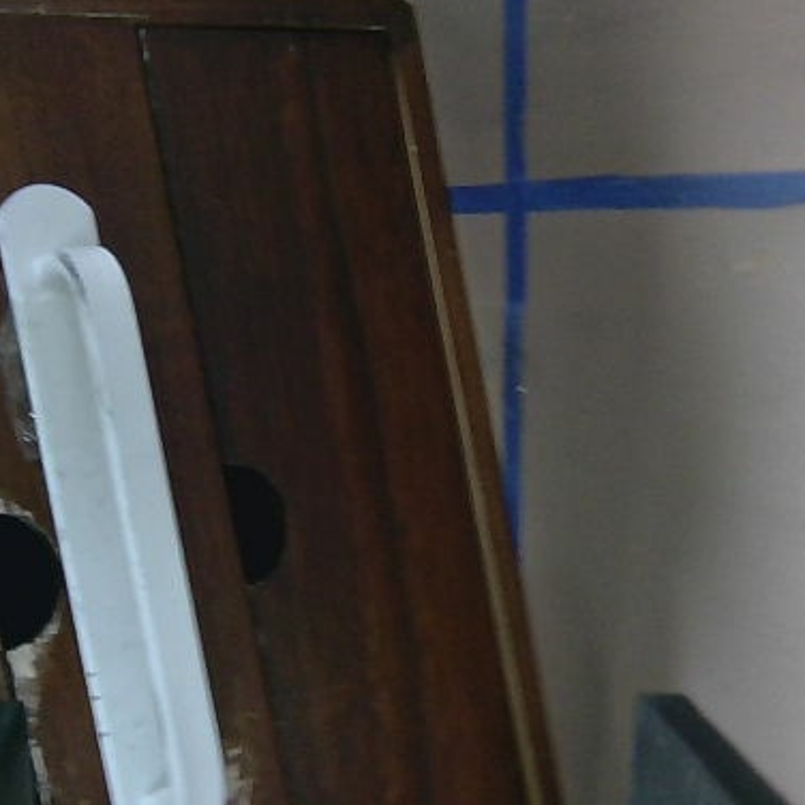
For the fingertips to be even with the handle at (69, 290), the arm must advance 0.132 meters.
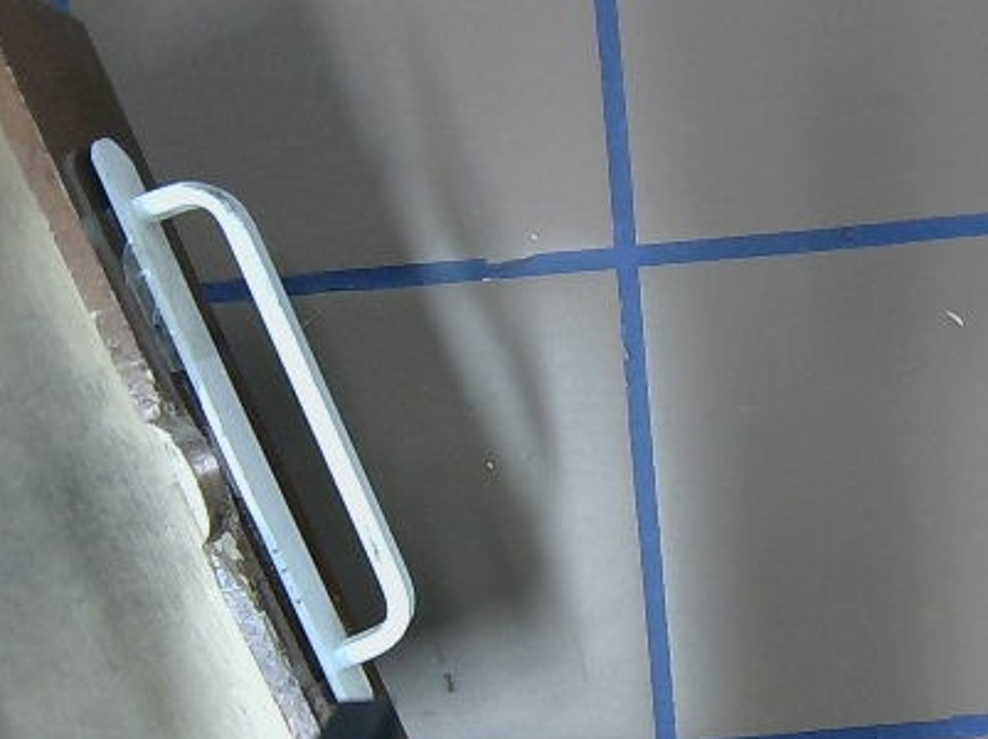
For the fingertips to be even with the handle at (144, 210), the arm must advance 0.220 meters.
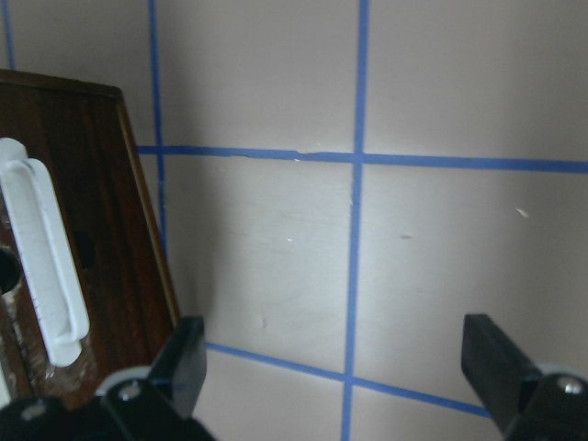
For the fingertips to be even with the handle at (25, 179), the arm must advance 0.207 meters.
